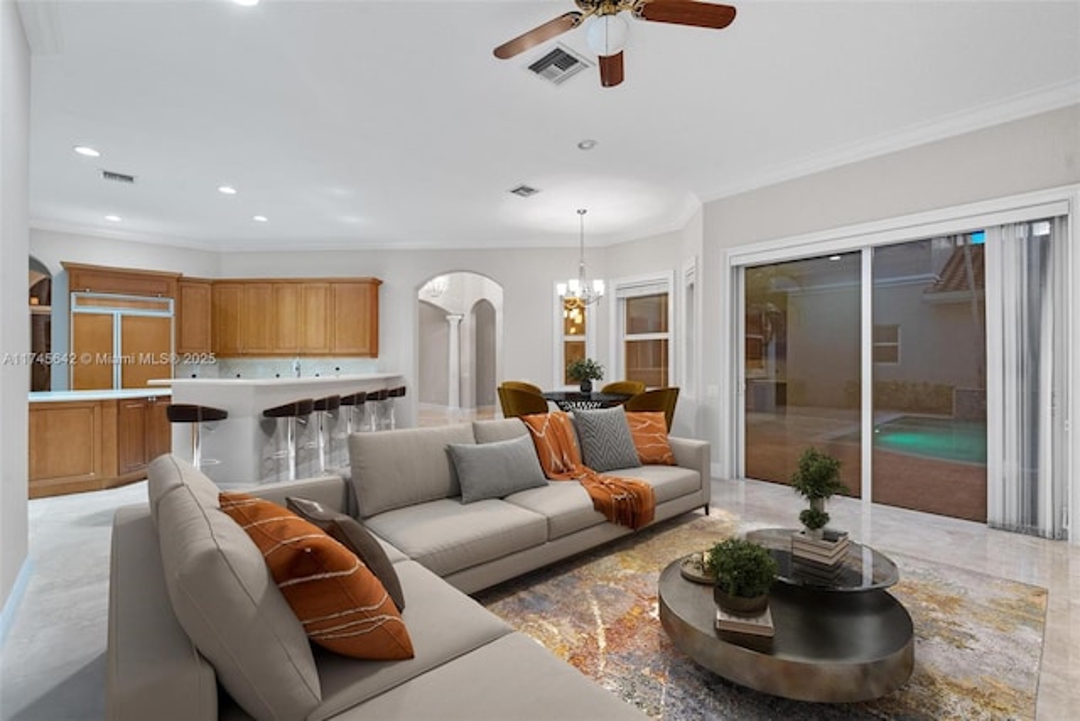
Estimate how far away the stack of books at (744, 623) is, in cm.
177.3
